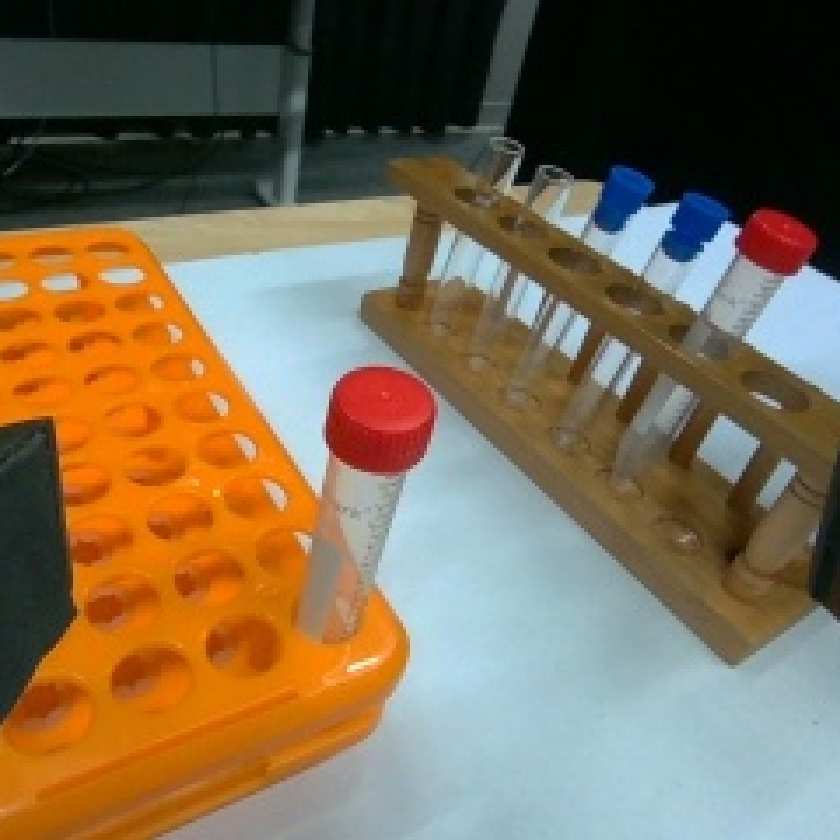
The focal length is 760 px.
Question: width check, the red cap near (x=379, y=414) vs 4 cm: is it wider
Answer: no

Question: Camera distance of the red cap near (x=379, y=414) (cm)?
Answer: approximately 14.4 cm

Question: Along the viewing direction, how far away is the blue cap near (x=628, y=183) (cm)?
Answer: approximately 27.2 cm

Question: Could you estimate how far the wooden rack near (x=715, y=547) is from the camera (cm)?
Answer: approximately 28.6 cm

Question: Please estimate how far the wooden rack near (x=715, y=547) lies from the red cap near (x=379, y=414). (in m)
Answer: approximately 0.198 m

